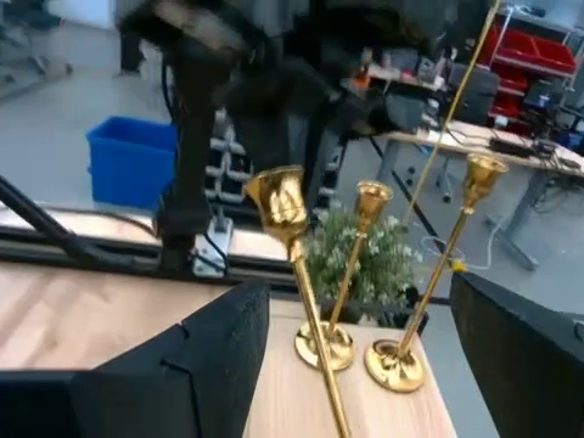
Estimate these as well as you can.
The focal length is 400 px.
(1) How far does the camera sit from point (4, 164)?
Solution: approx. 98.2 in
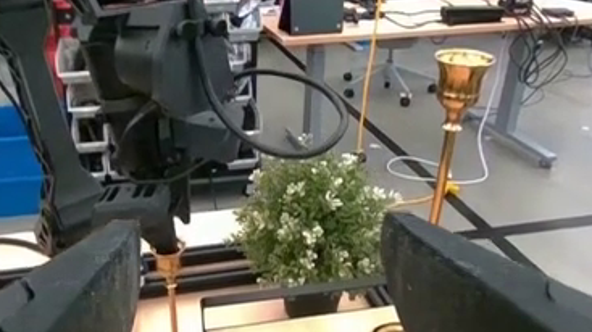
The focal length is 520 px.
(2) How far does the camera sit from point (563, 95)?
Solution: approx. 155.4 in
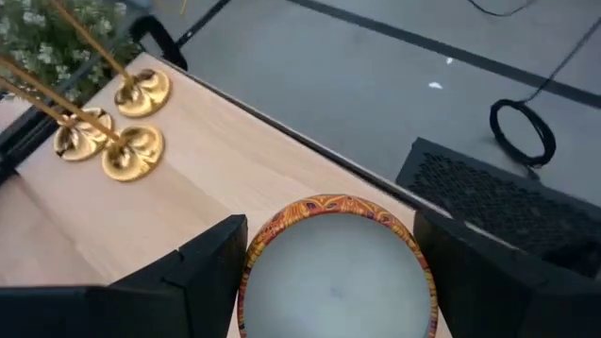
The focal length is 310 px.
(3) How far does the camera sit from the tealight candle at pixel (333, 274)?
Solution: approx. 3.6 in
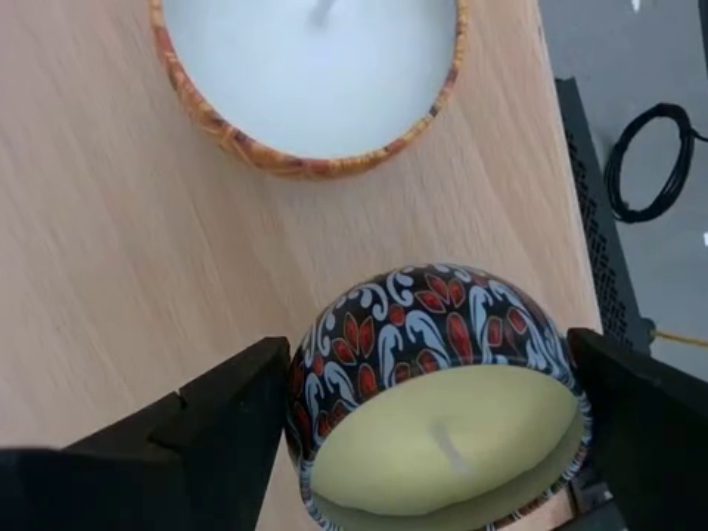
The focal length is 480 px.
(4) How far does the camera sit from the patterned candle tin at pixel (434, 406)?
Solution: approx. 3.5 in
